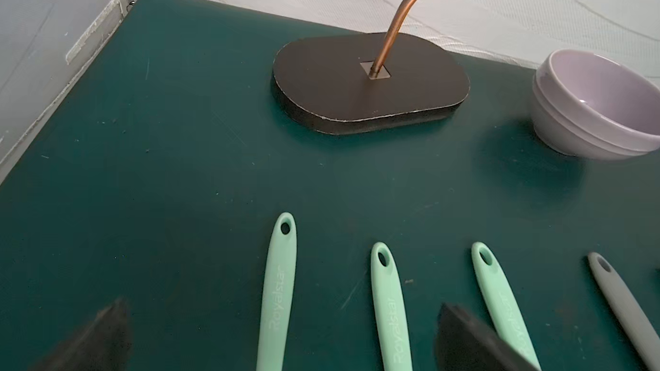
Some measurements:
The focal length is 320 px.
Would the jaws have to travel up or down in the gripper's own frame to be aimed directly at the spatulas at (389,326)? down
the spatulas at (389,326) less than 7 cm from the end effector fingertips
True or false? false
